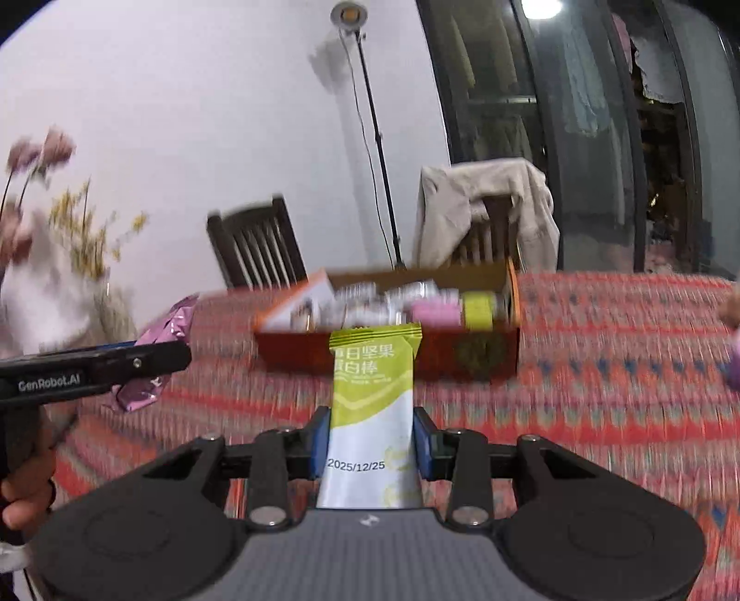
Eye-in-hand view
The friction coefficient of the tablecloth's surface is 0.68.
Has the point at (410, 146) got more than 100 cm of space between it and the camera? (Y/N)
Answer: Y.
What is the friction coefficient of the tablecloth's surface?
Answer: 0.68
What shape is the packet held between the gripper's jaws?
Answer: A tall, narrow rectangle
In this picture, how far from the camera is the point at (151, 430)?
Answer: Around 35.9 cm.
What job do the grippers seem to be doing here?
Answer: They seem to be handling small wrapped packets at a table, perhaps sorting them into or out of a box.
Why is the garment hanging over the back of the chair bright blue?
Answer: It isn't blue; the garment draped over the chair is a pale beige or cream colour.
